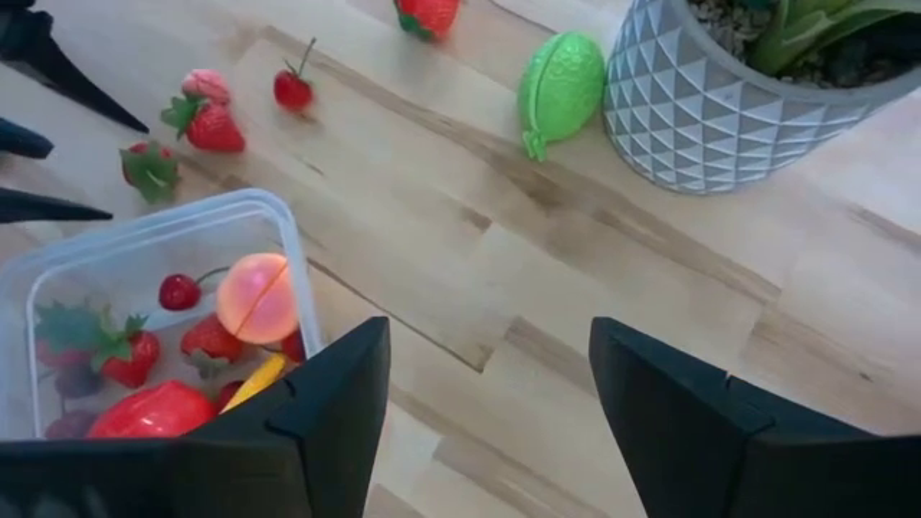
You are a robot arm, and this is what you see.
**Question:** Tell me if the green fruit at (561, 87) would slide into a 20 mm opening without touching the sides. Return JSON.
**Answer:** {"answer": false}

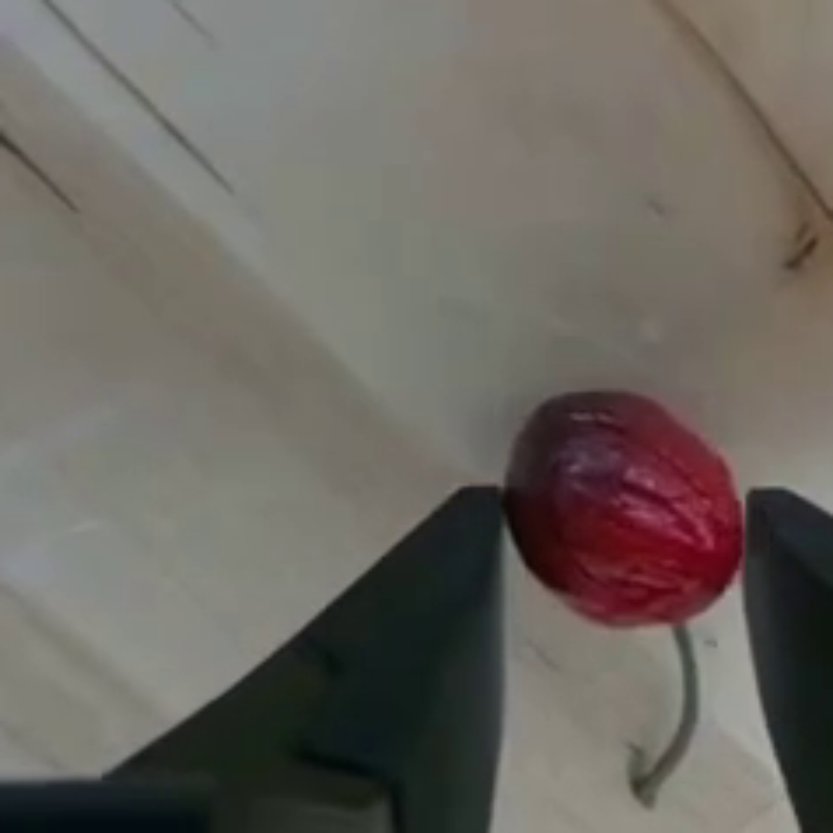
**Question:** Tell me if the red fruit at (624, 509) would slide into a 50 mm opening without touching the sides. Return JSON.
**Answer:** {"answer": true}

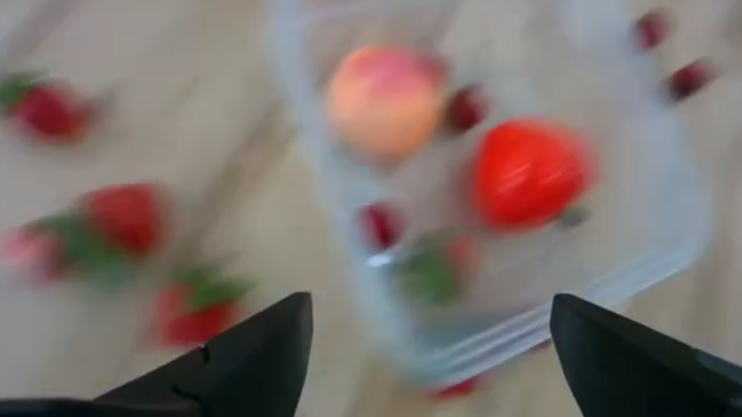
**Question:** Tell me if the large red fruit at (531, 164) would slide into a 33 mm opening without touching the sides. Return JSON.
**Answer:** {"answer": false}

